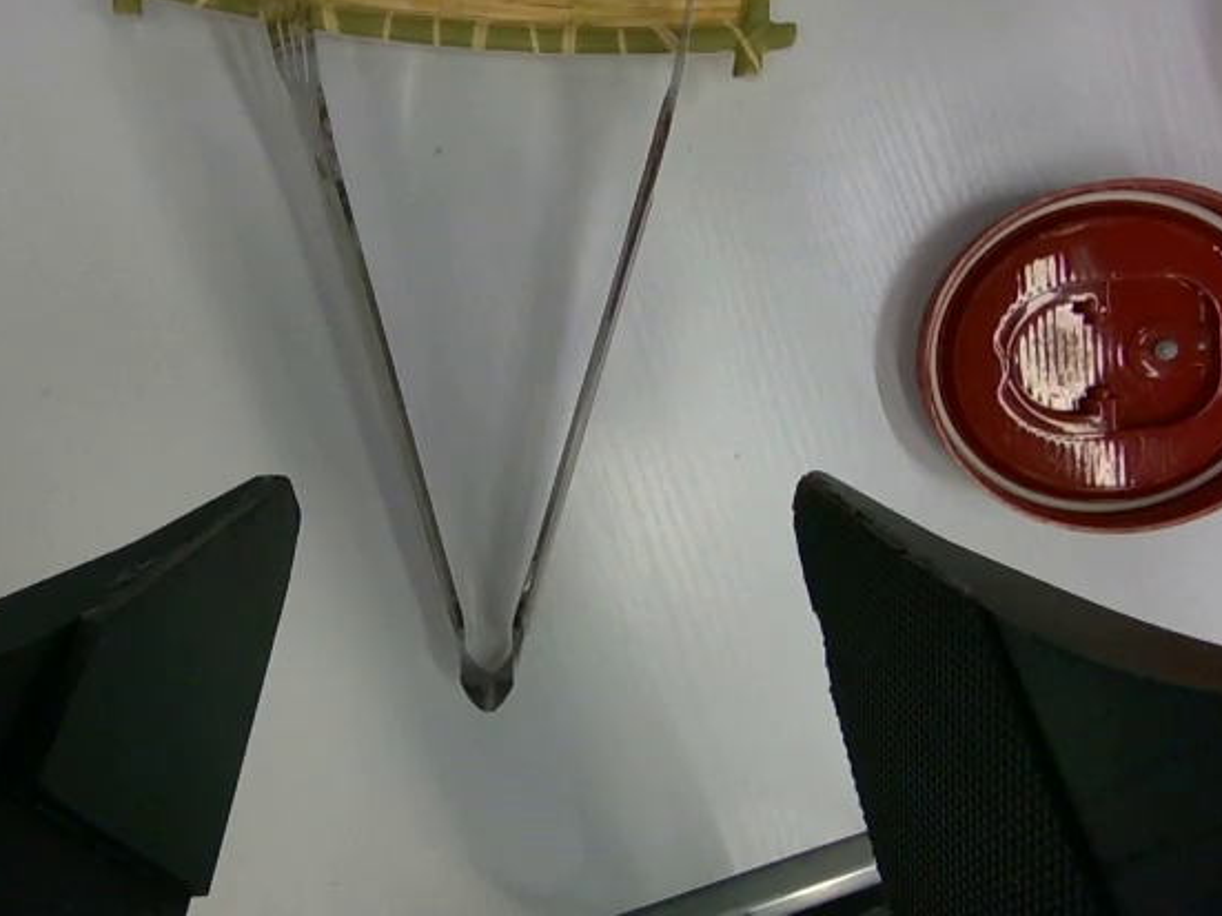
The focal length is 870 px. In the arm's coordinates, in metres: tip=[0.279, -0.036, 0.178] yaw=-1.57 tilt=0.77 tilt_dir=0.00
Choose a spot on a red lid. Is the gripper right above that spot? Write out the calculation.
Red lid: at (1076, 351)
Where the gripper would land: (546, 393)
Offset right in the image ≈ 0.181 m
Offset up in the image ≈ 0.015 m
Image right, in the arm's axes = (cos(yaw), sin(yaw)) = (cos(-1.57), sin(-1.57)) = (0.001, -1.000)
Image up, in the arm's axes = (-sin(yaw), cos(yaw)) = (1.000, 0.001)
Move = offset right × image right + offset up × image up = 0.181 × (0.001, -1.000) + 0.015 × (1.000, 0.001) = (0.015, -0.181) m
New position = tip + move = (0.279, -0.036) + (0.015, -0.181) = (0.294, -0.217) m
Length of the move = √(0.015² + (-0.181)²) = 0.182 m
Lined up (within 0.02 m)? 0.182 ≥ 0.02, so no
